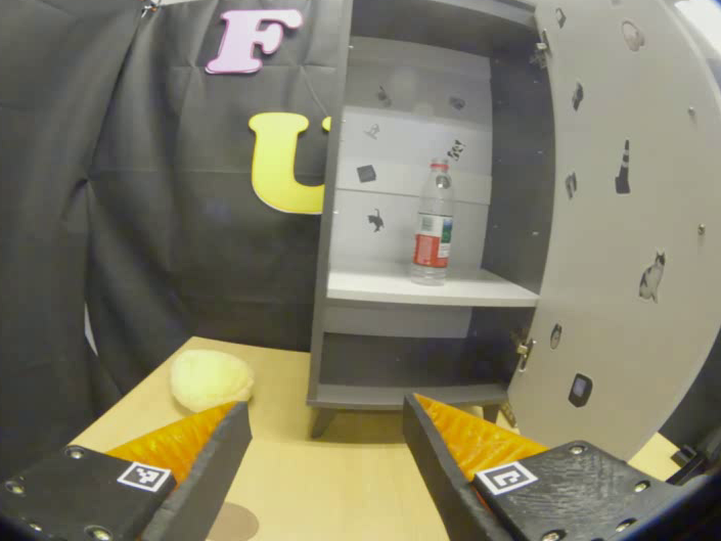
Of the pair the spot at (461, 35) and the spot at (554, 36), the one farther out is the spot at (461, 35).
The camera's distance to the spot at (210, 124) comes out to 850 mm.
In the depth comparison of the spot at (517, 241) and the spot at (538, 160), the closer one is the spot at (538, 160).
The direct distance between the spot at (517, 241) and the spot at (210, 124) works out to 946 mm.
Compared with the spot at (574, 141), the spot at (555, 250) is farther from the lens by 77 mm.
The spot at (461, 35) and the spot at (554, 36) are 292 mm apart.
